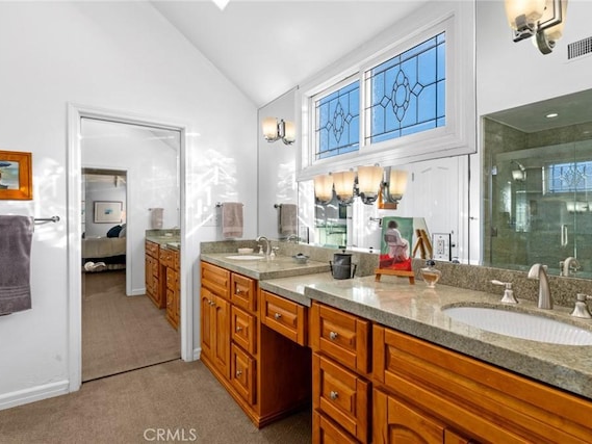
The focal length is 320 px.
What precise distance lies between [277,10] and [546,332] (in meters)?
2.30

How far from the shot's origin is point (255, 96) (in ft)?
10.0

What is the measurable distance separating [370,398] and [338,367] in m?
0.17

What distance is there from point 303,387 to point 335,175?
142 cm

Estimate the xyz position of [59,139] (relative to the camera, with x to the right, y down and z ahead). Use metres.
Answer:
(-1.69, -0.59, 2.27)

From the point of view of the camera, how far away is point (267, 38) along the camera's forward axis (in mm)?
2408

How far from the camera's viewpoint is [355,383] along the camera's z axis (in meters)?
1.22

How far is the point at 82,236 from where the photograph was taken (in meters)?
2.41

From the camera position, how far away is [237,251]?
3039mm

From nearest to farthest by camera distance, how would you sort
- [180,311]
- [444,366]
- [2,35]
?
[444,366], [2,35], [180,311]

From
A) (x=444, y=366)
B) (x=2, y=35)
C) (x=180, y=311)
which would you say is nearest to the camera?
(x=444, y=366)

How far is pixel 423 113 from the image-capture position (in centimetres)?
182

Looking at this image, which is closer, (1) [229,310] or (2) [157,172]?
(1) [229,310]

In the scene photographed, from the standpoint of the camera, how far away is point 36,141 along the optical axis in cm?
219

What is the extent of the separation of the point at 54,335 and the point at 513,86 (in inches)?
124

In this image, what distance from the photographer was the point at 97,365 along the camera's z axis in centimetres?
251

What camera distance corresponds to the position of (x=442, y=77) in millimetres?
1718

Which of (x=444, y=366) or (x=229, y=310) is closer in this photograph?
(x=444, y=366)

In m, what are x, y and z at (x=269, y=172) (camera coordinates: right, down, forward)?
(-0.25, -0.47, 3.02)

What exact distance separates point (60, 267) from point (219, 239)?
3.95 ft

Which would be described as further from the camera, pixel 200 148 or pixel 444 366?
pixel 200 148

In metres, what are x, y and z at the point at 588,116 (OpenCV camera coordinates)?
(1.07, -0.38, 1.18)

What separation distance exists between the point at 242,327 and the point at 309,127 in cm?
163
